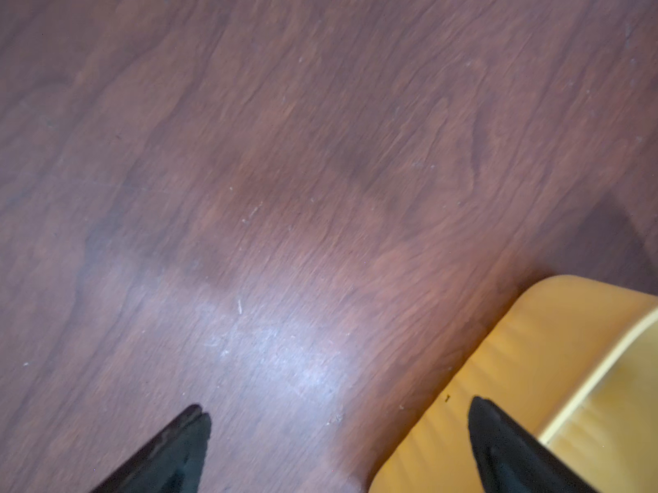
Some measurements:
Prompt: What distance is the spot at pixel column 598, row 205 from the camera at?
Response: 17.7 centimetres

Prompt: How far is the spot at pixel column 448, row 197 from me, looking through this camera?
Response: 15.0 centimetres

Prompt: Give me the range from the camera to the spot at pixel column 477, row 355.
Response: 18.1 centimetres

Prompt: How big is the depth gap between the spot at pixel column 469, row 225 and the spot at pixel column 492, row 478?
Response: 8.0 centimetres

